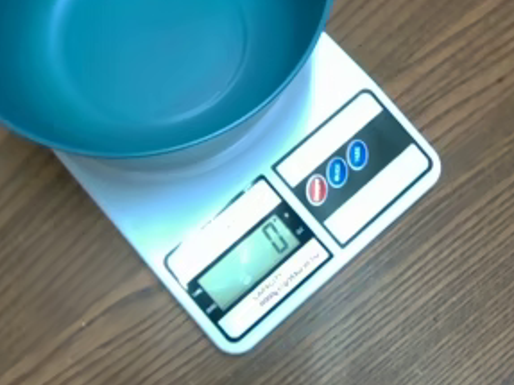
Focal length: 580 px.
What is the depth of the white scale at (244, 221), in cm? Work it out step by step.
Real span ≈ 15.1 cm
Opposite edges: (145, 259), (364, 73)
Span in the image = √((364 − 145)² + (259 − 73)²) = 287 px
Distance from the camera = focal length × real span ÷ span in the image = 580 × 15.1 ÷ 287 = 30.5 cm
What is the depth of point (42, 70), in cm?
28.5
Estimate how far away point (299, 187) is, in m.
0.301
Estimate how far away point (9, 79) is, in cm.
26.7
